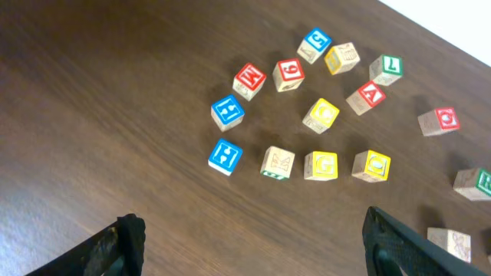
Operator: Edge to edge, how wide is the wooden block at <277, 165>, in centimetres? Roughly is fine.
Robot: 3 cm
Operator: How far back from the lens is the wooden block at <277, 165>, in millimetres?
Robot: 287 mm
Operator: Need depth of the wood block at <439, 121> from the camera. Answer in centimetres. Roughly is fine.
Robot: 34 cm
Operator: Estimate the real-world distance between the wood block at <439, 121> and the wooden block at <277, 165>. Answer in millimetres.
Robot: 239 mm
